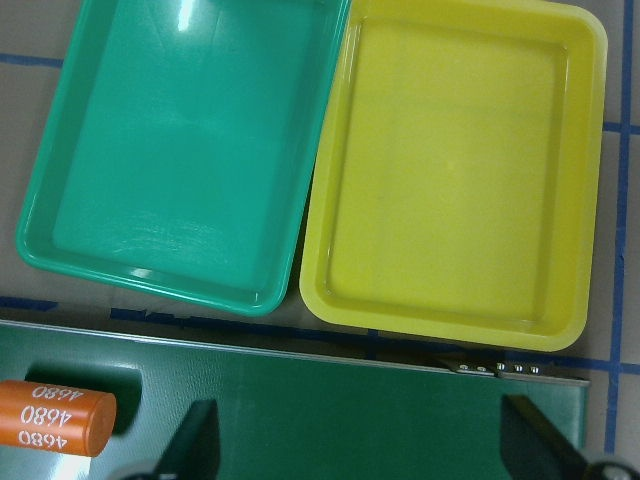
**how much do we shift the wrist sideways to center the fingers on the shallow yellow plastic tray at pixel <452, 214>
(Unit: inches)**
right: 4.5 in

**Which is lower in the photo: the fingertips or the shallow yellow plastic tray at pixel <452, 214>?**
the fingertips

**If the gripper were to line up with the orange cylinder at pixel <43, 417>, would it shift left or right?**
left

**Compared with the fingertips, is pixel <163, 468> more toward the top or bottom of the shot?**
bottom

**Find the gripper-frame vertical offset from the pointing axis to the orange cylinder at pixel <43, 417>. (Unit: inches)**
down: 3.6 in

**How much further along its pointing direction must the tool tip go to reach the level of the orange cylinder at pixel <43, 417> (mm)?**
about 168 mm

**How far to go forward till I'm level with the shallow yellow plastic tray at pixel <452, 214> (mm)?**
about 298 mm

